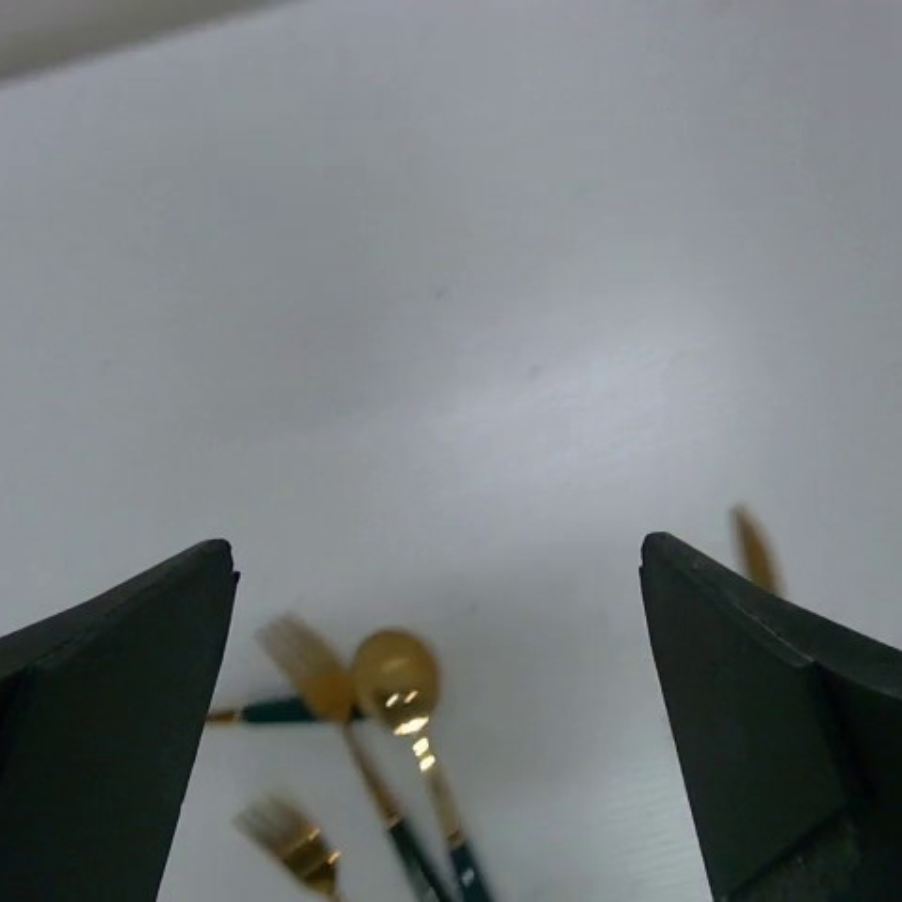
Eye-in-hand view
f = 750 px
left or right the gold green-handled spoon seen at 397,681 ... Left.
fingertips to the gold green-handled spoon seen at 397,681 along approach axis ... 67 mm.
